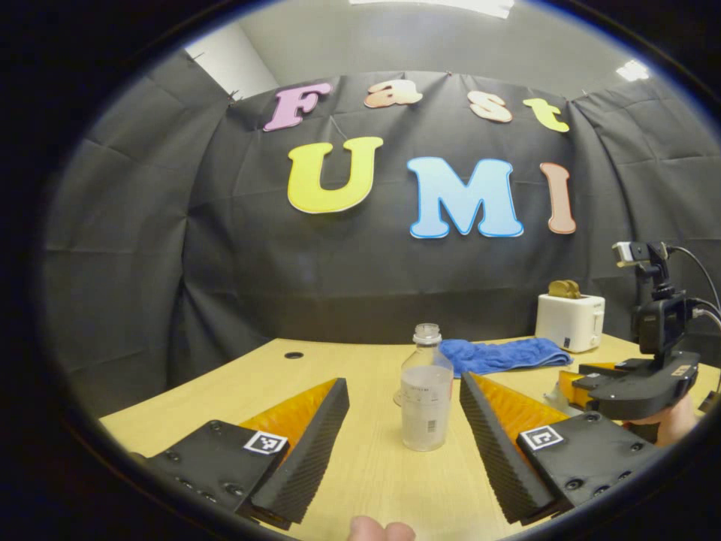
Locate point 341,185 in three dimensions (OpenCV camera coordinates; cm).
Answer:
(-7.3, -33.2, 78.0)

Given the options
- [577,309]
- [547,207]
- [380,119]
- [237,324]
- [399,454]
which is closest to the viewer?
[399,454]

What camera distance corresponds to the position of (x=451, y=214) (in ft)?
2.293

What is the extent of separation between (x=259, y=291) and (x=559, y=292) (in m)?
1.023

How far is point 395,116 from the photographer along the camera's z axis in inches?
28.88

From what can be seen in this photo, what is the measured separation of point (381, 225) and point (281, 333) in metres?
0.566

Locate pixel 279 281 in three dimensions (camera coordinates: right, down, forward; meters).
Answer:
(-0.294, 0.042, 0.827)

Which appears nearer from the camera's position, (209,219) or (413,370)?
(413,370)

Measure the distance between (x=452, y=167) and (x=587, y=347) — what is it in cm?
77.3

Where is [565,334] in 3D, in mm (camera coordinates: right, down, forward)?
(562, 205, 465)

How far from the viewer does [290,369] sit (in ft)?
1.851

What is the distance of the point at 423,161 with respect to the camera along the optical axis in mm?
713

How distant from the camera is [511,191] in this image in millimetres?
655

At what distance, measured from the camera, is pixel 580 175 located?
1.881 ft

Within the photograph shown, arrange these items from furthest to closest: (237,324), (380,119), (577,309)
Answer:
(237,324) > (380,119) > (577,309)

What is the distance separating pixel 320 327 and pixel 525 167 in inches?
38.80

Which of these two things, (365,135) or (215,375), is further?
(365,135)

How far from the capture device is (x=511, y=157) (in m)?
0.646

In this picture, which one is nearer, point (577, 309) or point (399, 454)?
point (399, 454)

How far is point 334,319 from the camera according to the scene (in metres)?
0.791

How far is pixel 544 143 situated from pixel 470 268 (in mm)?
683

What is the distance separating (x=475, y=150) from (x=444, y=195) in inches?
9.61

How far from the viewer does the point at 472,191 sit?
2.236ft
